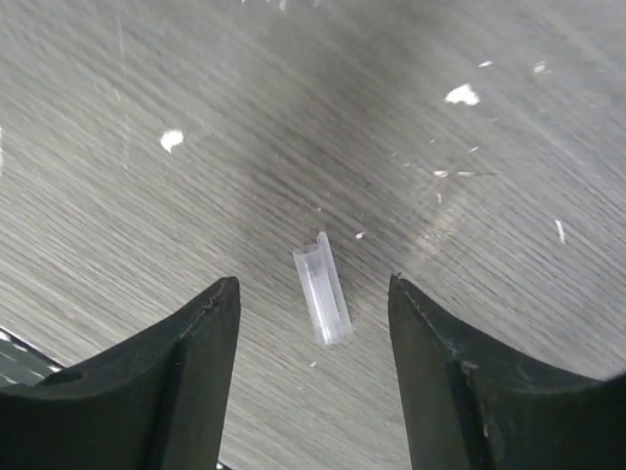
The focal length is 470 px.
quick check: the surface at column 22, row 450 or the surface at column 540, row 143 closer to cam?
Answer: Of the surface at column 22, row 450 and the surface at column 540, row 143, the one in front from the camera's view is the surface at column 22, row 450.
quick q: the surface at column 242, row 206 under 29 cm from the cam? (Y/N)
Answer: Y
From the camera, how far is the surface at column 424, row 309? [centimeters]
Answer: From where the picture was taken, the surface at column 424, row 309 is about 11.2 cm away.
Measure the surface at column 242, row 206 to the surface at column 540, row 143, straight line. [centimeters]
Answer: The surface at column 242, row 206 and the surface at column 540, row 143 are 11.2 cm apart.
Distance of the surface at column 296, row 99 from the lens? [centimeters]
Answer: Along the camera's viewing axis, the surface at column 296, row 99 is 16.8 cm out.
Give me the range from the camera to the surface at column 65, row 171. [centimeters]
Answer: The distance from the camera to the surface at column 65, row 171 comes out to 18.1 cm.
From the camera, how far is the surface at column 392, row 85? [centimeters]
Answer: The surface at column 392, row 85 is at a depth of 16.5 cm.
